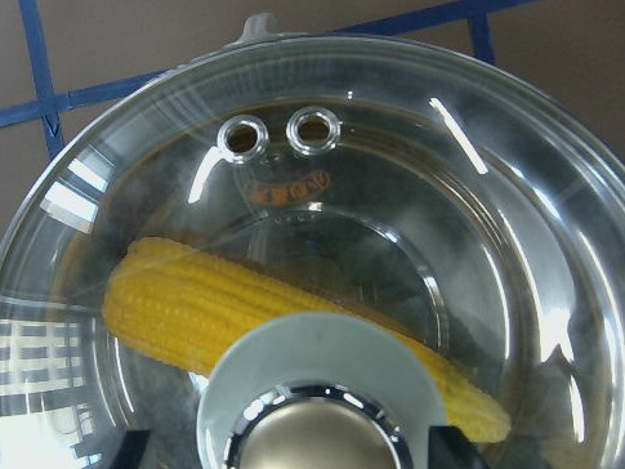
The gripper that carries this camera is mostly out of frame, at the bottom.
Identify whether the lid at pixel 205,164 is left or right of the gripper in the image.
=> Measured against the claw, the lid at pixel 205,164 lies left.
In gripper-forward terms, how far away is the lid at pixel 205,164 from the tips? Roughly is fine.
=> Along the gripper's pointing direction, the lid at pixel 205,164 lies ahead of the fingertips by 9 cm.
